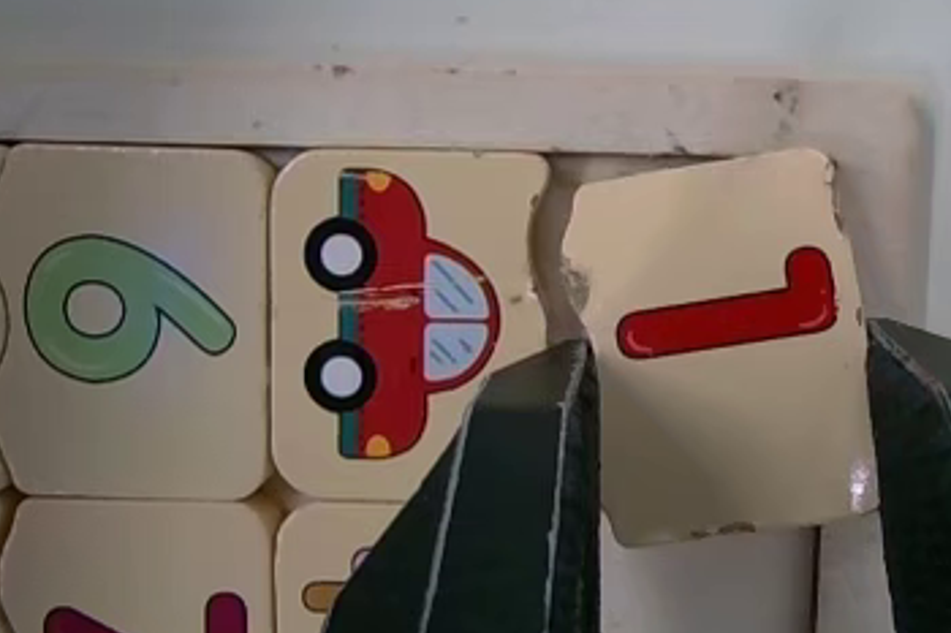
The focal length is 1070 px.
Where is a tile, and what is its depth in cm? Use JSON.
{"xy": [126, 251], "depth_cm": 10.8}
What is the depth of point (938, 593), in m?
0.079
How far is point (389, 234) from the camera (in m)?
0.108
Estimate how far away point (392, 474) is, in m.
0.110
